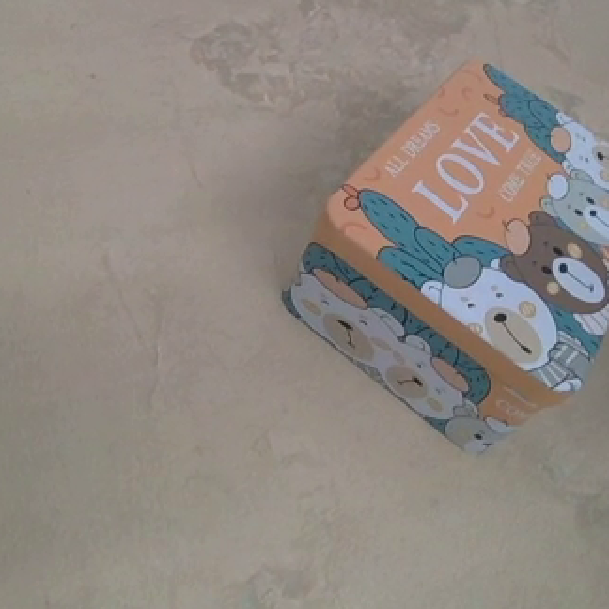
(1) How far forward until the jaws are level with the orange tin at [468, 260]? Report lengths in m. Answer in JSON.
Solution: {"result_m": 0.209}
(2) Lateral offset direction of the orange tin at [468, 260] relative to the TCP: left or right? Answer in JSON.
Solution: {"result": "right"}
